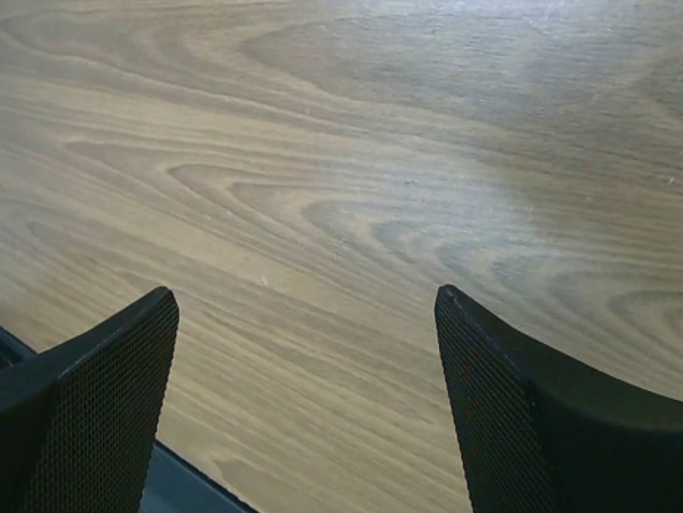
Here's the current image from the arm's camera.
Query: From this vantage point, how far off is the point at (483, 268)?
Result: Maybe 210 mm.
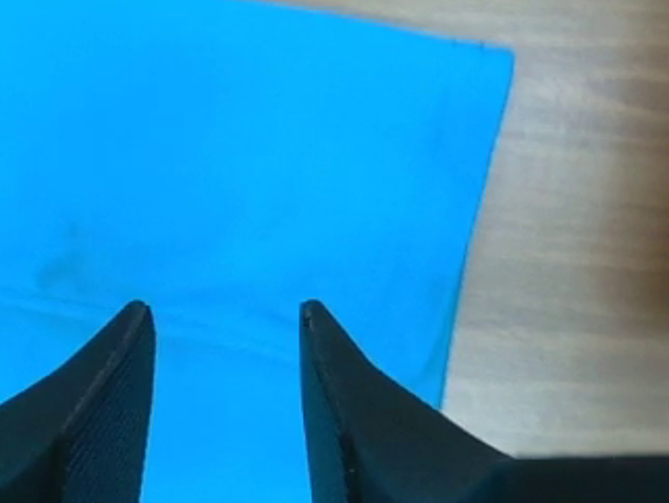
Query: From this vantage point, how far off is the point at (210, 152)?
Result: Maybe 251 mm.
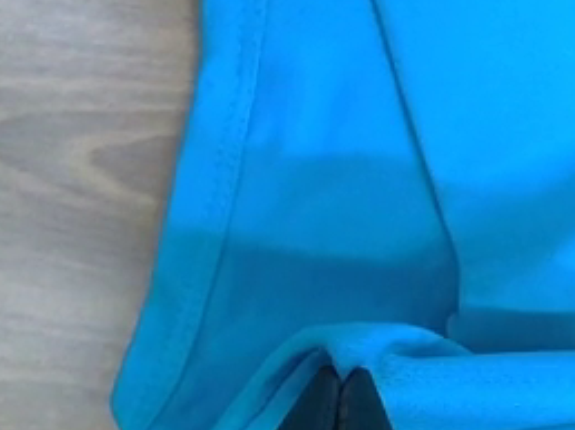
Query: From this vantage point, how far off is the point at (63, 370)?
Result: Maybe 212 mm.
